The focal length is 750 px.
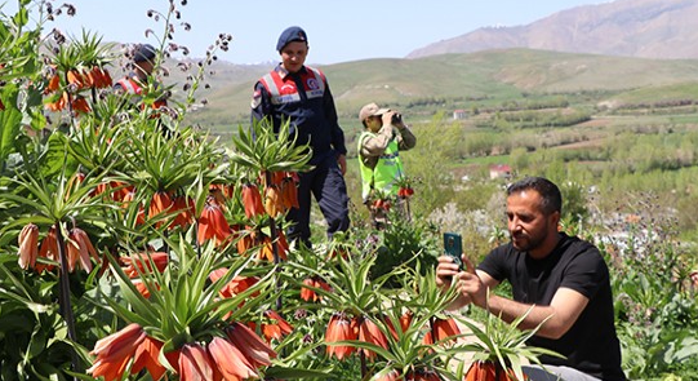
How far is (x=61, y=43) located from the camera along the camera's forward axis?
332 centimetres

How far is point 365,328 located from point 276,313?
0.25 metres

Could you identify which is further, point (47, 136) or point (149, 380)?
point (47, 136)

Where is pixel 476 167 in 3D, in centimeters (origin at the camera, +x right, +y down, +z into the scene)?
(1026, -186, 6119)

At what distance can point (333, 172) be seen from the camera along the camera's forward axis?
5209 mm

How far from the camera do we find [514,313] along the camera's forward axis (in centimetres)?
273

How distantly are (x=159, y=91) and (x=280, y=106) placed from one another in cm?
187

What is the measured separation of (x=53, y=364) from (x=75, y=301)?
18 centimetres

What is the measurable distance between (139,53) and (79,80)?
717 mm

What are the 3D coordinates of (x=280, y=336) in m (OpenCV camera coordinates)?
(-0.18, 0.39, 2.02)

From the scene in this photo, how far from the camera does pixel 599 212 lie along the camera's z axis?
8546mm

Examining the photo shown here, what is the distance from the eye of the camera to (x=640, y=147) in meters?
73.8

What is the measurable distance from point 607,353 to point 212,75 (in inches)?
86.9

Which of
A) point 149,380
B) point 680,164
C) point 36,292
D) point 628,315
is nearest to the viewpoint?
point 149,380

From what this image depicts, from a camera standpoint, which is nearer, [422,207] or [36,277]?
[36,277]

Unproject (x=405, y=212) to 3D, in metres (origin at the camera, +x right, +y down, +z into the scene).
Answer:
(0.64, 0.25, 8.59)

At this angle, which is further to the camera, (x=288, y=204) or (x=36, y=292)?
(x=288, y=204)

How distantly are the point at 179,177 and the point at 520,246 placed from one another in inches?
65.1

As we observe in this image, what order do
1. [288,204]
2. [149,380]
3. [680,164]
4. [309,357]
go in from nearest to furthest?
[149,380] → [288,204] → [309,357] → [680,164]

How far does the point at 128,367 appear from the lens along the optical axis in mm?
1128

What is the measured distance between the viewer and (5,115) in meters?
2.81

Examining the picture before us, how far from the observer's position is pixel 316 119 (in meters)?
5.21

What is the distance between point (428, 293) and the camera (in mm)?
1845
